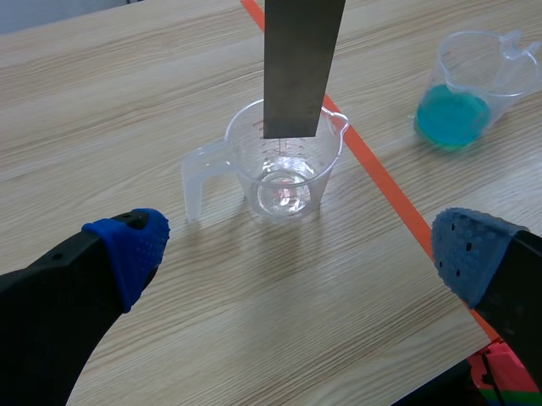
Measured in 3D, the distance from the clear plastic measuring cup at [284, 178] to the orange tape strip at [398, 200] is 118 mm.
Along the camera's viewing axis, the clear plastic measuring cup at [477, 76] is 347 mm out.
